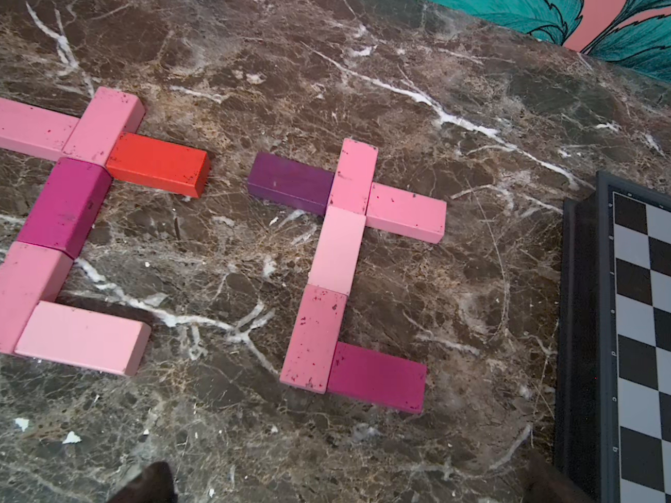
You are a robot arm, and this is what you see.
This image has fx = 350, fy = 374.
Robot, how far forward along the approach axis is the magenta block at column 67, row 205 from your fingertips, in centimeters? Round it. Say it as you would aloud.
fifteen centimetres
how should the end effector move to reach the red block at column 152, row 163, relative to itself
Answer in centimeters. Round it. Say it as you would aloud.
left: fourteen centimetres, then up: five centimetres, then forward: nineteen centimetres
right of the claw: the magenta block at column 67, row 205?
no
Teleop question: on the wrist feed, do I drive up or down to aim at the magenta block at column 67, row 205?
up
